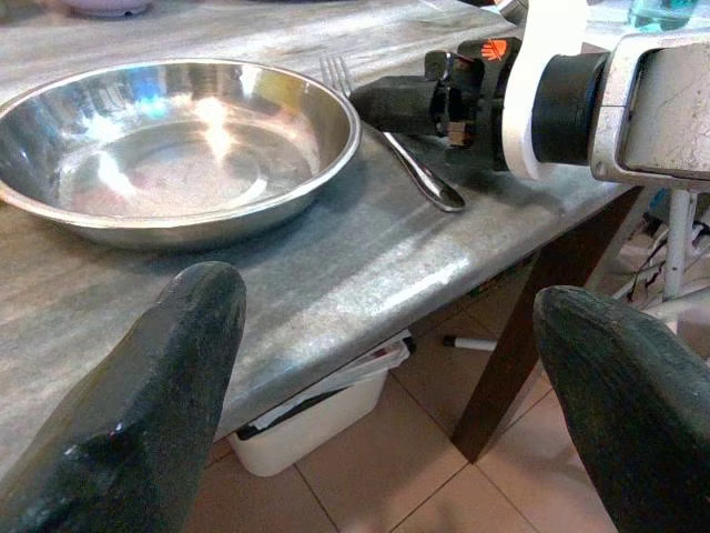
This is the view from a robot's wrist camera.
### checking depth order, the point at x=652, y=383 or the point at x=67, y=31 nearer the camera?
The point at x=652, y=383.

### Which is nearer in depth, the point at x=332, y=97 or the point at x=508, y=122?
The point at x=508, y=122.

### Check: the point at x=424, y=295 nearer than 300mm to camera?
Yes.

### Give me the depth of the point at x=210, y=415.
Approximately 79mm.

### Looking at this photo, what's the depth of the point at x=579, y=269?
Approximately 493mm.

